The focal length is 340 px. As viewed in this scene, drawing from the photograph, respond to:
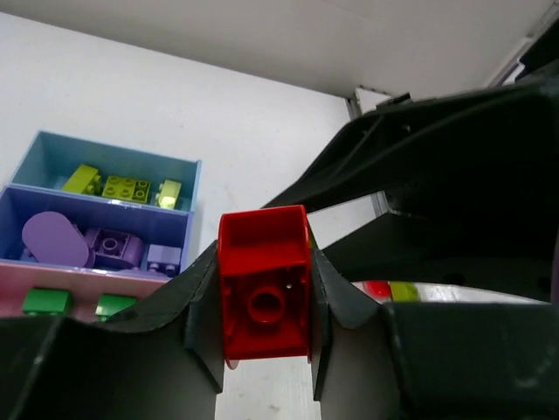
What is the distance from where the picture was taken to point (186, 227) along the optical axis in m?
0.335

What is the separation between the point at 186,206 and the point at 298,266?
1.089 feet

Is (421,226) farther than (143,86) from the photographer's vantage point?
No

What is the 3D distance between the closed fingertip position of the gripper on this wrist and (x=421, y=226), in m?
0.080

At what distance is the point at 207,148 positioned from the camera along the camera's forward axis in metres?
0.505

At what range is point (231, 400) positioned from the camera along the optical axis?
330 mm

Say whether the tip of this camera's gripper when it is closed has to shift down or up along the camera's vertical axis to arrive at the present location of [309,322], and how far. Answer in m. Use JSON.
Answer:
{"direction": "down", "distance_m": 0.021}

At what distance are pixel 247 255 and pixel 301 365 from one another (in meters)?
0.286

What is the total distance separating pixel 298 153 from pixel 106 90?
307mm

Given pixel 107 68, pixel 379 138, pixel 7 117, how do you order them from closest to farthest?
pixel 379 138 → pixel 7 117 → pixel 107 68

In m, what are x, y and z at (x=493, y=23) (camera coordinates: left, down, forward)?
(-0.408, -0.368, 0.651)

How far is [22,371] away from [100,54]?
0.640 m

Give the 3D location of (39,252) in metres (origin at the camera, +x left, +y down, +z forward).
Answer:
(0.212, 0.033, 0.296)

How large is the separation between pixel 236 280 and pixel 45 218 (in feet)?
0.870

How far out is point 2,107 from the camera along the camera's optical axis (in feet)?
1.417

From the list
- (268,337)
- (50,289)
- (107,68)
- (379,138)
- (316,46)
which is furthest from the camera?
(316,46)

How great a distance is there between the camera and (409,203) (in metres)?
0.185

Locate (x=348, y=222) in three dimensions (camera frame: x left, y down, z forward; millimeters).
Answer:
(-98, 12, 511)

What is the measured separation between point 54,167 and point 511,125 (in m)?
0.434

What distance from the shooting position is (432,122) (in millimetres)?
143

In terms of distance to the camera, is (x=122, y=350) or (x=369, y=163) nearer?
(x=122, y=350)

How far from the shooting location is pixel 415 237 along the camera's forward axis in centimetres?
16.3

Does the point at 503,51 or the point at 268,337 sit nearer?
the point at 268,337

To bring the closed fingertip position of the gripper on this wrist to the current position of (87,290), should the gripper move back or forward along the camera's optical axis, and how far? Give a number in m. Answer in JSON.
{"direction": "forward", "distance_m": 0.158}

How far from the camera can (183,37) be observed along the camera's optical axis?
0.628 metres

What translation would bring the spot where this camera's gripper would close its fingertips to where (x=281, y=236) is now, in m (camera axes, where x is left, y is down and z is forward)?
(-0.006, -0.008, -0.014)

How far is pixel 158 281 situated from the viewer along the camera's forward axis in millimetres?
301
